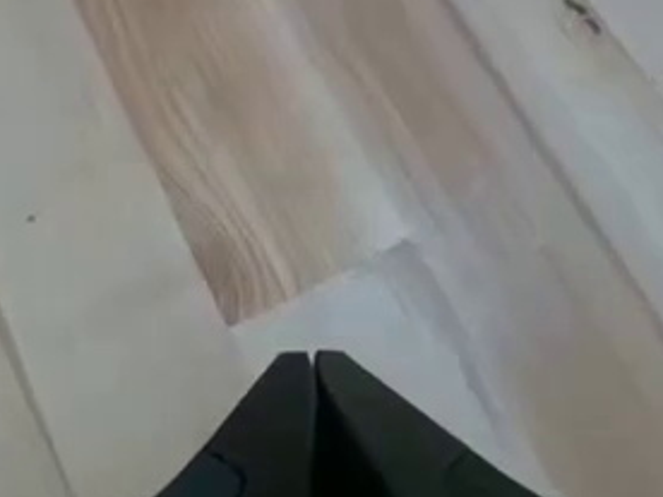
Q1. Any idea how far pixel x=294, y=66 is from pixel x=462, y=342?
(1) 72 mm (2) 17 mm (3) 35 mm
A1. 1

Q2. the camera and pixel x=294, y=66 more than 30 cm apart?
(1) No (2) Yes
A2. 1

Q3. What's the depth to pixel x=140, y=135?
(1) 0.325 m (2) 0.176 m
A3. 2

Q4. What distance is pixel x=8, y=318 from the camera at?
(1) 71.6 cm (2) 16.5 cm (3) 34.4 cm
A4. 2

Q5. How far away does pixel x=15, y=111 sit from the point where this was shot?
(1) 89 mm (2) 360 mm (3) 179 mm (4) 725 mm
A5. 3

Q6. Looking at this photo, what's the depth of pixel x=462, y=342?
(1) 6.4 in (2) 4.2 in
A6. 1

